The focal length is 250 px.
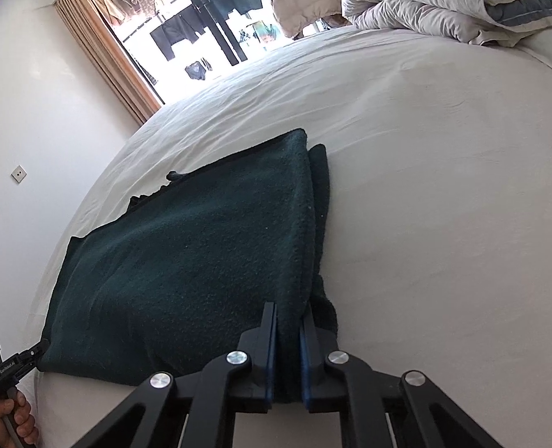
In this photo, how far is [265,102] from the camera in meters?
0.455

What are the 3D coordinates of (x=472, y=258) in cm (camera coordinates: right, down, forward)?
(12.4, 1.9, 12.4)

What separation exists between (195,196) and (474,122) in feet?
1.092

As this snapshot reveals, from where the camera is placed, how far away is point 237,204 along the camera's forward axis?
0.753 ft

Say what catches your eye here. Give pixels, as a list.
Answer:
- rolled duvet [421, 5]
- bright window [202, 13]

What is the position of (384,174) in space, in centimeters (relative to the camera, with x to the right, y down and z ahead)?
(9.3, -4.5, 20.3)

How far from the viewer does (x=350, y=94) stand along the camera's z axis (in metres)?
0.340

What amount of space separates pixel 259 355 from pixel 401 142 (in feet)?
0.766

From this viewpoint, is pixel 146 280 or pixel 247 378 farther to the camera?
pixel 146 280

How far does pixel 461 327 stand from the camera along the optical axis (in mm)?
103

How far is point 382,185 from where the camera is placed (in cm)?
19.5

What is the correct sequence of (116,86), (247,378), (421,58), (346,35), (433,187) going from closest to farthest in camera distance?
1. (247,378)
2. (433,187)
3. (421,58)
4. (346,35)
5. (116,86)

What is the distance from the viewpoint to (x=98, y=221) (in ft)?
1.557

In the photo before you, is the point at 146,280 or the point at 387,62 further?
the point at 387,62

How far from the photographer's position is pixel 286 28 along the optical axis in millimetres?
1535

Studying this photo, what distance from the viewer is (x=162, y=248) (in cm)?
23.0

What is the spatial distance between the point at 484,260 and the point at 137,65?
394.3 centimetres

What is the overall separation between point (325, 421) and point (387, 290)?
0.281 feet
